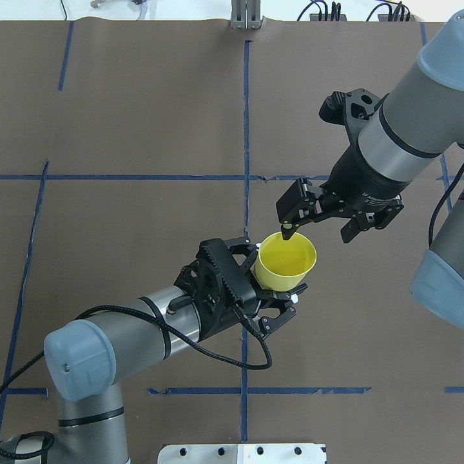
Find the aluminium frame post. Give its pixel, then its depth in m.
(245, 14), 0.990 m
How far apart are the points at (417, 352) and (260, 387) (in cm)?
28.1
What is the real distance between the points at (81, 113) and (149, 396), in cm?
58.7
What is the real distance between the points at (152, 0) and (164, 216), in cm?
67.7
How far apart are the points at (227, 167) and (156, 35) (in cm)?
38.2
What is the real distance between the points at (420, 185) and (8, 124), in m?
0.851
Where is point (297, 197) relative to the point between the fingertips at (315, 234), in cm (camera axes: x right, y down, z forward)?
-3.3, -4.3, -9.9
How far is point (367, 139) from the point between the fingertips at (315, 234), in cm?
19.2
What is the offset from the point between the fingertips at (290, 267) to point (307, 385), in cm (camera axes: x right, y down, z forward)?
3.7, 20.9, 11.9
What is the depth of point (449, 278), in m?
0.400
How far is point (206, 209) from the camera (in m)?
0.871
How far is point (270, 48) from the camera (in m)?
1.017
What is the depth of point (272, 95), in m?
0.970
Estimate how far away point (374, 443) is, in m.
0.731
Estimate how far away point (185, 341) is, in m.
0.502
